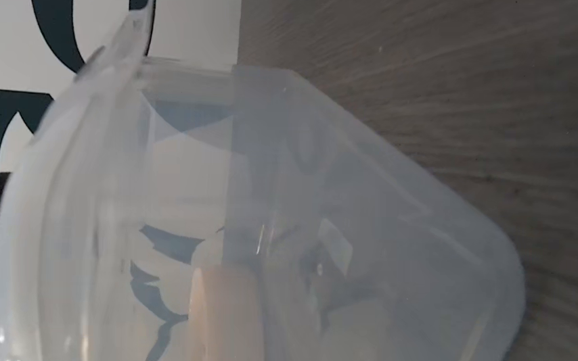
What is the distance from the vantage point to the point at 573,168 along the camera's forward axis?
10.4 cm

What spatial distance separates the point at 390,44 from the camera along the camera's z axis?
18.0 cm

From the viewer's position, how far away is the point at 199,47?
0.520 m

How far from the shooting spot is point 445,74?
5.82 inches

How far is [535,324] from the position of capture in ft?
0.354

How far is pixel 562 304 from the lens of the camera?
0.103 meters

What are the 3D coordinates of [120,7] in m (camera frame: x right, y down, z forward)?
(-0.190, -0.180, 0.500)

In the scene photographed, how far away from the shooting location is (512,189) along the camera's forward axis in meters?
0.118

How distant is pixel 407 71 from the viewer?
0.167 m

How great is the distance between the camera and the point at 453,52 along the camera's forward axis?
0.146 meters

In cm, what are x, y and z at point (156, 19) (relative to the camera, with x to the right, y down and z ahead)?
(-15.0, -16.5, 50.5)
